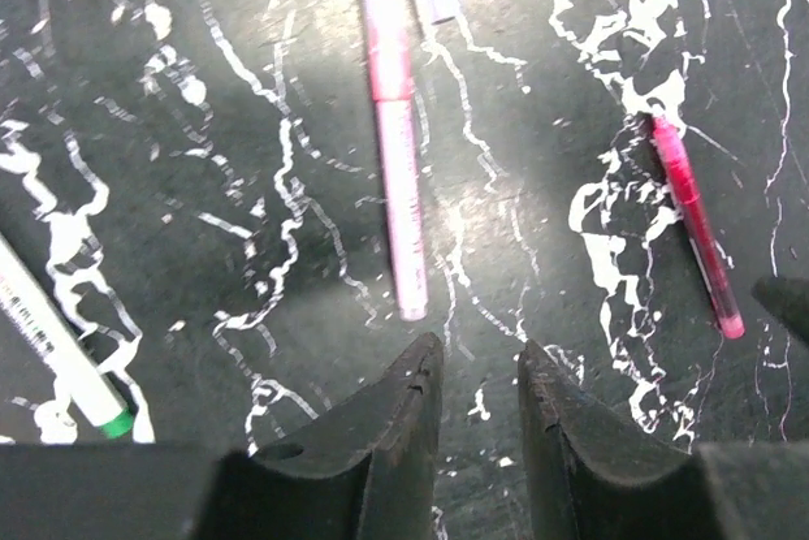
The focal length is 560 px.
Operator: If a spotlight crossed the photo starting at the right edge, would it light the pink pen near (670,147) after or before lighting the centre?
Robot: Before
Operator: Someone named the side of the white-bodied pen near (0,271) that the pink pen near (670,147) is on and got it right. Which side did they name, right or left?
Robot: Right
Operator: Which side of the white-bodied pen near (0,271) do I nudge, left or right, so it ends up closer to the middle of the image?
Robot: Left
